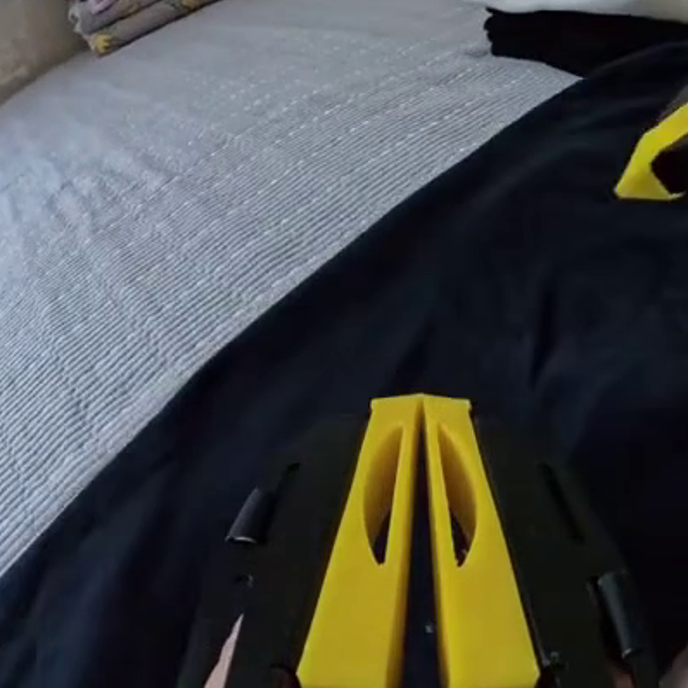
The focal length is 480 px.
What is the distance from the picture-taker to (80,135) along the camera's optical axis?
84.7 cm

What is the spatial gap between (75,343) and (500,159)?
0.409 m

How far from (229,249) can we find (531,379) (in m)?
0.317

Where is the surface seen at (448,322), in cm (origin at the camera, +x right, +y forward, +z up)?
(6.0, 27.8, 1.3)

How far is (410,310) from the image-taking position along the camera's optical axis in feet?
0.955

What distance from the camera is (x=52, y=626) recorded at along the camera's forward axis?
0.231 meters

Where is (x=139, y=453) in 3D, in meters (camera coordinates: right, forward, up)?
(-0.127, 0.283, -0.064)

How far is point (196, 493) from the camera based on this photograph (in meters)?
0.254

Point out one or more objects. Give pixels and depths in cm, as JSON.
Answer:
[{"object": "black long pants", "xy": [495, 301], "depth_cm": 28.0}]

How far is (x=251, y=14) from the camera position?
1123 millimetres

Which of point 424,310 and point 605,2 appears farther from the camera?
point 605,2

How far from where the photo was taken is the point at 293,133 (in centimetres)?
58.5

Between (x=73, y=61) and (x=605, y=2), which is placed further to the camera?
(x=73, y=61)

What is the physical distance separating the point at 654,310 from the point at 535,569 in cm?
23.9

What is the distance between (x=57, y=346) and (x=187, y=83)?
2.098ft

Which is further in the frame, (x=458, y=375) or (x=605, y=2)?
(x=605, y=2)

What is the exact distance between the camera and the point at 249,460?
0.258 m

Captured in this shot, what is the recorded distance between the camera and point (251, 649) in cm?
6.3
